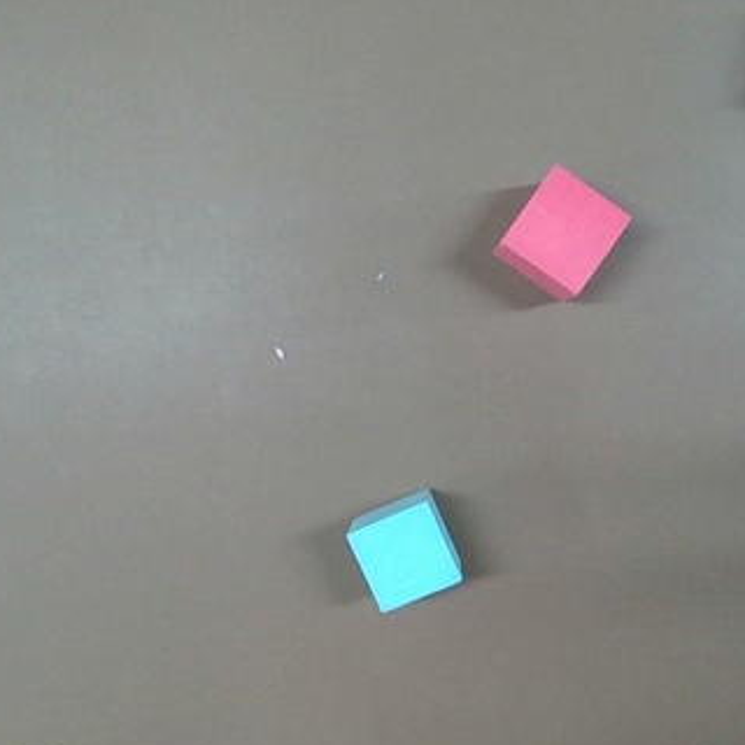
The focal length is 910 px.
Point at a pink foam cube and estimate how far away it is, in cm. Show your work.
Location: (557, 240)
Edges: (532, 278), (595, 189)
Apparent size = √((595 − 532)² + (278 − 189)²) = 109 px
Actual size ≈ 6.7 cm
Distance = focal length × actual size / apparent size = 910 × 6.7 / 109 = 55.9 cm
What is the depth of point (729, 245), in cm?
62.6
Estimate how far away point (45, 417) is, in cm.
65.8
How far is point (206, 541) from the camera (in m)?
0.666
